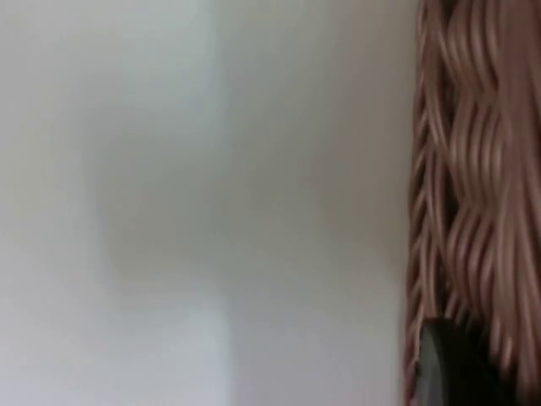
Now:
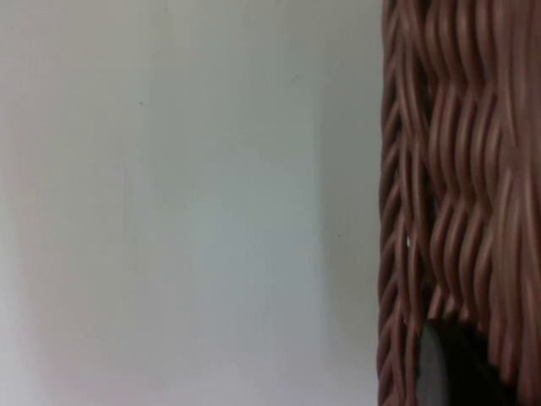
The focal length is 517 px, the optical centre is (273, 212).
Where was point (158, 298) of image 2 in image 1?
out of view
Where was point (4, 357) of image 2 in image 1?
out of view
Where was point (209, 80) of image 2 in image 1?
out of view
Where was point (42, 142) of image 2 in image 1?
out of view
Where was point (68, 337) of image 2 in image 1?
out of view
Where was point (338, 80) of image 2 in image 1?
out of view
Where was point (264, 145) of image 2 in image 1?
out of view
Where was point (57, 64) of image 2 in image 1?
out of view
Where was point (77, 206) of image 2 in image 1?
out of view
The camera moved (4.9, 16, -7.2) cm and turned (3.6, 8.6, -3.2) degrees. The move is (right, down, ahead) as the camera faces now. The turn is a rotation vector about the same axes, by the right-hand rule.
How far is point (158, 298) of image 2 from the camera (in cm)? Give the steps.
Same point in image 1: out of view, so can't triangulate
Depth by eye: about 24.8 cm
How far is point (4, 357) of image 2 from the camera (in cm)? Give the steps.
Same point in image 1: out of view, so can't triangulate
Depth by eye: about 22.0 cm
